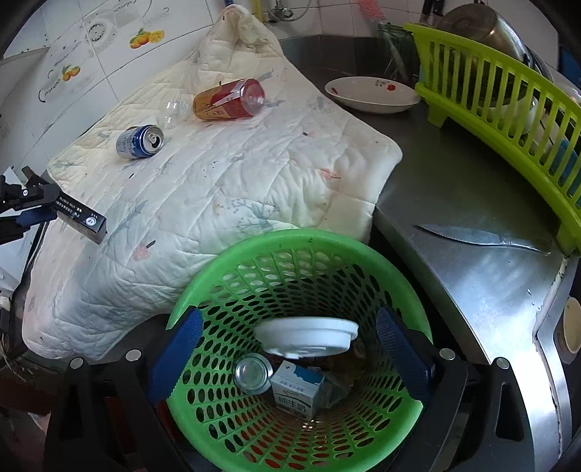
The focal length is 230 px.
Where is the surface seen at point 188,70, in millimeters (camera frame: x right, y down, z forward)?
(-255, -422, 421)

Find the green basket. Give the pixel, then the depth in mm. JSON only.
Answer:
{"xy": [289, 238], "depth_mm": 255}

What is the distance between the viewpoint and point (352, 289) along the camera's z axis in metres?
0.28

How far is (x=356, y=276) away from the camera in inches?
10.02

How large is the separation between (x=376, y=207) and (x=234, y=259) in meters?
0.17

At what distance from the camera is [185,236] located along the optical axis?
23.5 centimetres

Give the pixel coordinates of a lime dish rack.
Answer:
(511, 115)

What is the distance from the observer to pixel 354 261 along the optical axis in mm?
240

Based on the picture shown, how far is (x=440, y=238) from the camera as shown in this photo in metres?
0.19

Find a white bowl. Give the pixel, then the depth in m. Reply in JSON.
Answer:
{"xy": [370, 95], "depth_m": 0.384}

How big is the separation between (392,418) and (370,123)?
1.283ft

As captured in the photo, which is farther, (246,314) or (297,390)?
(246,314)

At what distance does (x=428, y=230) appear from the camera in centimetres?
19.4

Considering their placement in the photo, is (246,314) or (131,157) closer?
(246,314)

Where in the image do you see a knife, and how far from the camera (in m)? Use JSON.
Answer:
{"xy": [482, 238], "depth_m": 0.177}

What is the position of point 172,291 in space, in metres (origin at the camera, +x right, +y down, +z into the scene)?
(-0.154, 0.072, 0.263)

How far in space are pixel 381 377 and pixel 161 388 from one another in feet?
0.87

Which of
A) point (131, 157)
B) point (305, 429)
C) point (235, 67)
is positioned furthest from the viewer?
point (235, 67)

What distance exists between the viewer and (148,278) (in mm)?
238

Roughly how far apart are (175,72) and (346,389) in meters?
0.81

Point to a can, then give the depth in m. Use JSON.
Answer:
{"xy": [252, 373], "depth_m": 0.275}

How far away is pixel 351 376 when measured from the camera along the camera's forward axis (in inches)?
12.20

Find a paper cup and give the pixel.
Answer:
[573,330]
